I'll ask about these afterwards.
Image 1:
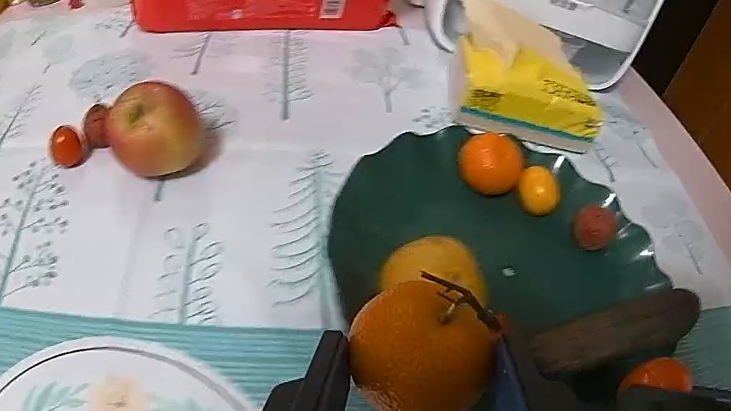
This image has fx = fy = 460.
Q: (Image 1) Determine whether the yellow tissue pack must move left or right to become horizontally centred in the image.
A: left
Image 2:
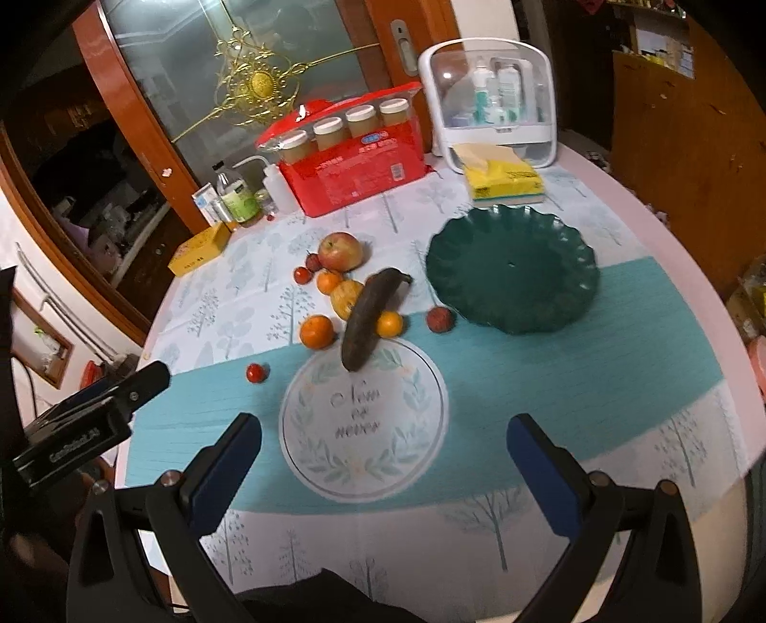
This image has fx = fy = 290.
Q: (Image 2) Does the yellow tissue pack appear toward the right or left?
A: left
